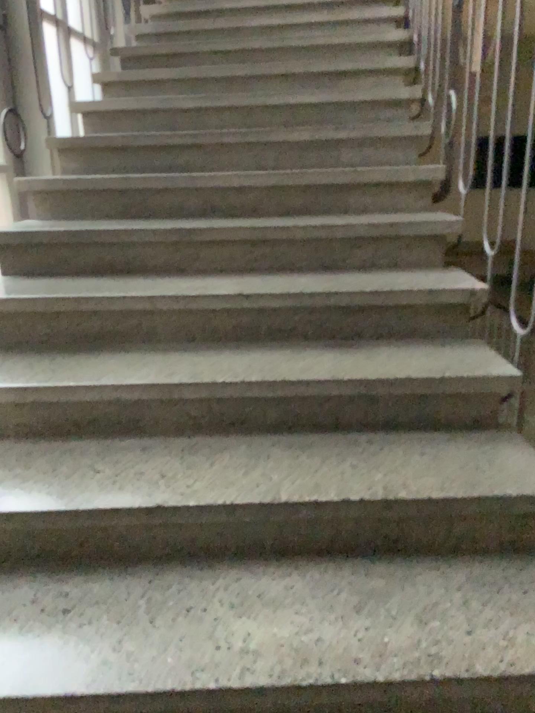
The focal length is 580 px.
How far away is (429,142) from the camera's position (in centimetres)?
231

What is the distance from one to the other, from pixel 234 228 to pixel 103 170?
817mm

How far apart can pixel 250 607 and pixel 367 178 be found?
5.14 feet

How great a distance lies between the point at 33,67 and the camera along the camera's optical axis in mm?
2371

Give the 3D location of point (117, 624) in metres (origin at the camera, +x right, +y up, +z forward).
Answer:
(-0.28, -0.52, 1.11)

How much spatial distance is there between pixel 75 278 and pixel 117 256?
0.52 ft

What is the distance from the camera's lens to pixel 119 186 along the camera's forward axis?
229 cm

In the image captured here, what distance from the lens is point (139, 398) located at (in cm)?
147

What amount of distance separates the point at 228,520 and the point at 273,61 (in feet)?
8.55

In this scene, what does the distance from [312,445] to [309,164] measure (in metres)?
1.34

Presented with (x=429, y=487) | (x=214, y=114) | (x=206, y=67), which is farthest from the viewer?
(x=206, y=67)

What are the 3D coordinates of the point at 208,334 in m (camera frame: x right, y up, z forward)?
(-0.17, 0.04, 1.75)

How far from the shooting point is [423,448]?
4.65ft

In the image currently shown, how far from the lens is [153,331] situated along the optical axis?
1.76 metres

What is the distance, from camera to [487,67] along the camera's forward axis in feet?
5.33

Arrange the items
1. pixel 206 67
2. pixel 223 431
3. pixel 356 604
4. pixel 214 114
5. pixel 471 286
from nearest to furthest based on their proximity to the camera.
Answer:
pixel 356 604 → pixel 223 431 → pixel 471 286 → pixel 214 114 → pixel 206 67

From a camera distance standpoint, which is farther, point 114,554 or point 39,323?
point 39,323

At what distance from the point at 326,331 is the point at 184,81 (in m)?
1.87

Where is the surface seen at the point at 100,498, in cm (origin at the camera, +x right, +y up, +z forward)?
(-36, -32, 125)

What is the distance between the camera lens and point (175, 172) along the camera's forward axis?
2393mm

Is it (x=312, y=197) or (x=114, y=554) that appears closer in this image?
(x=114, y=554)

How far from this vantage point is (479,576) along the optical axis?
1.20 metres
